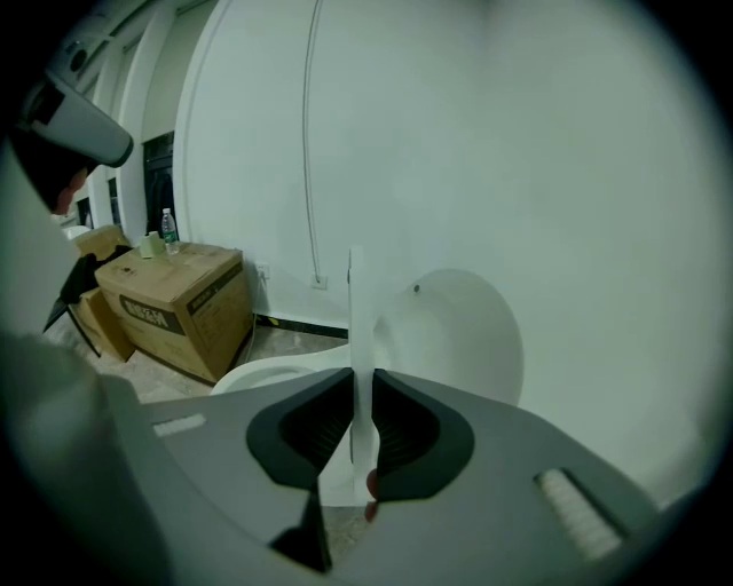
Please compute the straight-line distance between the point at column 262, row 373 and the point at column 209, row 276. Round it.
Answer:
~44 centimeters
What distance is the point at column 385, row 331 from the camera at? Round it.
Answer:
41 centimeters, roughly.
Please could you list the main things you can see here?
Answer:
I can see gripper fingers, white curved objects, cardboard boxes, a clear bottle, a wall outlet, a cable and a pale wall.
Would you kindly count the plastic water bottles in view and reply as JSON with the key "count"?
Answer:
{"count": 1}
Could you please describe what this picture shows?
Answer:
A gripper with black fingertips holds the edge of a thin white object in front of a pale wall, in a room seen through a fisheye lens.
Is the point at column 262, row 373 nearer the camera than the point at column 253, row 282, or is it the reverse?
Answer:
The nearer one is the point at column 262, row 373.
